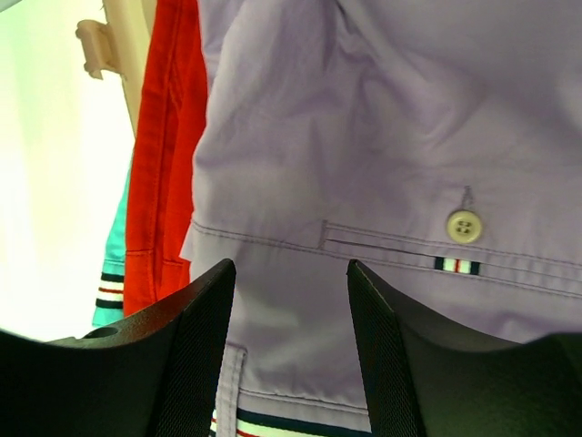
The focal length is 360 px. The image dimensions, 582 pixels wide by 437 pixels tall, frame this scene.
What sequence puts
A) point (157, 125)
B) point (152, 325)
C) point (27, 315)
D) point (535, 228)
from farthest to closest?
point (27, 315)
point (157, 125)
point (535, 228)
point (152, 325)

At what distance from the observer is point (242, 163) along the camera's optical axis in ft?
0.531

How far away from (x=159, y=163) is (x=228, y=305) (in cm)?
10.2

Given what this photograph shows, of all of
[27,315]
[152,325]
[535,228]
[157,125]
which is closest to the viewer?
[152,325]

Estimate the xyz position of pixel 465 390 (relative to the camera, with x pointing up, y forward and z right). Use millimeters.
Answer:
(-25, 53, 25)

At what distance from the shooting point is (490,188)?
15.4 cm

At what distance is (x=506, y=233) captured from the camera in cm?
15.2

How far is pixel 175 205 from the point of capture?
192 mm

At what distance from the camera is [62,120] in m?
0.416

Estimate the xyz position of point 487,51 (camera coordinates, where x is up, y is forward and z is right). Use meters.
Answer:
(0.071, 0.147, 0.080)

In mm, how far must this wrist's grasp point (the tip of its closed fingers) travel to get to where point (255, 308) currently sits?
34

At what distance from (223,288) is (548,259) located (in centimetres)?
13.0

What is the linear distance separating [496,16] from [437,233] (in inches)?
3.66

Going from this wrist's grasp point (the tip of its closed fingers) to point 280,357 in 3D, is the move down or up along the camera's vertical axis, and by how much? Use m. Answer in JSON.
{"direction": "down", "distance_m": 0.045}

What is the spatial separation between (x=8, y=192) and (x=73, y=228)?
125 mm

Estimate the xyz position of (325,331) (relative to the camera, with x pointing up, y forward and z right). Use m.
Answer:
(-0.052, 0.168, 0.014)

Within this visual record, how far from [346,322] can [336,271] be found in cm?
2.5

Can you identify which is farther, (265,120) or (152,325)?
(265,120)

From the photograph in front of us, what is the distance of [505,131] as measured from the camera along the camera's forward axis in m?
0.144

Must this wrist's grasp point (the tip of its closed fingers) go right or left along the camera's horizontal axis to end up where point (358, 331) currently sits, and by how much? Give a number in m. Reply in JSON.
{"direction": "right", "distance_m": 0.023}

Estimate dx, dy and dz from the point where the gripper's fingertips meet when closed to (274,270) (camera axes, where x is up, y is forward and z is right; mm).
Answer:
(-7, 19, -9)

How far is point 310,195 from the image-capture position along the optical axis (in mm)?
171

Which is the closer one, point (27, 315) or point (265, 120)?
point (265, 120)

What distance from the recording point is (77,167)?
412mm

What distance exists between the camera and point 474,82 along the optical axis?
149 millimetres

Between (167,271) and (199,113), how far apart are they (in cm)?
8.8
